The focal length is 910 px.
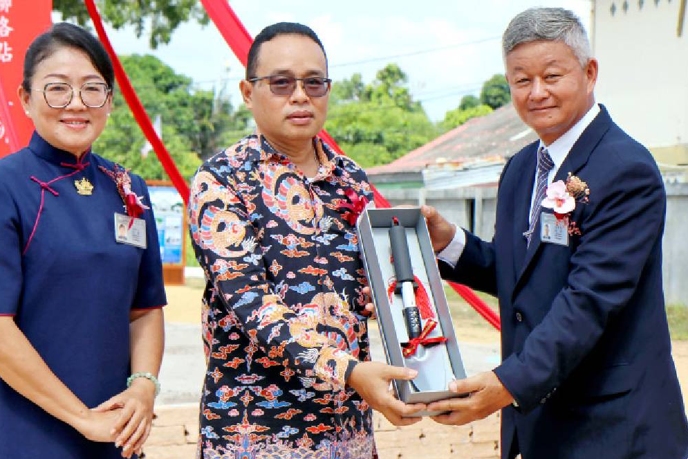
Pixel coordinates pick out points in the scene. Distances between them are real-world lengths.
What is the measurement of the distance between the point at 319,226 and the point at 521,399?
1.95 feet

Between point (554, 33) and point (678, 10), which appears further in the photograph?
point (678, 10)

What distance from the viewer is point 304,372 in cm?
195

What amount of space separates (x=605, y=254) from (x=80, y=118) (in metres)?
1.21

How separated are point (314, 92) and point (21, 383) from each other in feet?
2.99

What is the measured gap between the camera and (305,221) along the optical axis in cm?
210

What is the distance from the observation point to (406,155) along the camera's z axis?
29.1 metres

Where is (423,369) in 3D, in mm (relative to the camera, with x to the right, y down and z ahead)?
(182, 319, 2085)

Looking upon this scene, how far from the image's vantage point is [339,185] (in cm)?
222

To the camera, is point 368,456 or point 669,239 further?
point 669,239

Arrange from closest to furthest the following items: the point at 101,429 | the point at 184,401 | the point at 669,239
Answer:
the point at 101,429
the point at 184,401
the point at 669,239

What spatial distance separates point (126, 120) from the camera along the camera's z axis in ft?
82.4

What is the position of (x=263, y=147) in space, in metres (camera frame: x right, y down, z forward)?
(-0.19, -0.19, 2.15)

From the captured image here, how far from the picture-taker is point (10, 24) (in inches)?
236

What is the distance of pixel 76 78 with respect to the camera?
80.6 inches

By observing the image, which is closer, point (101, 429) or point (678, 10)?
point (101, 429)

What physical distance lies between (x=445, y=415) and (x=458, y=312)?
33.6 ft

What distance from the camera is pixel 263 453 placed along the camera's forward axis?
6.63ft

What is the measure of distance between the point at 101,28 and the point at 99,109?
12.1 ft

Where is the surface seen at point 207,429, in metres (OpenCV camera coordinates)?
(-0.31, 0.45, 2.06)

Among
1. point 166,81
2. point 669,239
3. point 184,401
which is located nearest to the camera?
point 184,401

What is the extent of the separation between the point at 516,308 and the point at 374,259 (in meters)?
0.39

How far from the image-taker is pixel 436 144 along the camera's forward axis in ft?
88.8
